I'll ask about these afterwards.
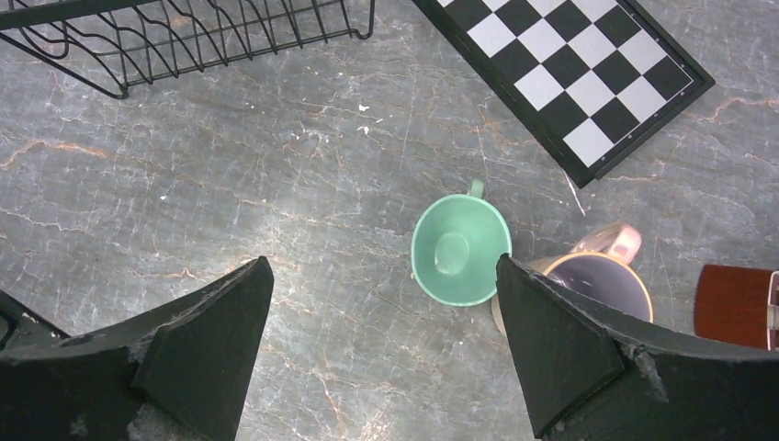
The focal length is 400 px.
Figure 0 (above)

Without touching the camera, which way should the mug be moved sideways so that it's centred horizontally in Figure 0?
left
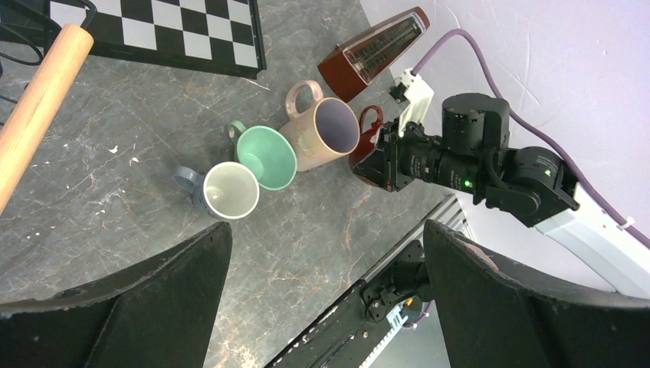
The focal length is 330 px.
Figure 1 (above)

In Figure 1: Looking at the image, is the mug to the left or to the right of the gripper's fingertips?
left
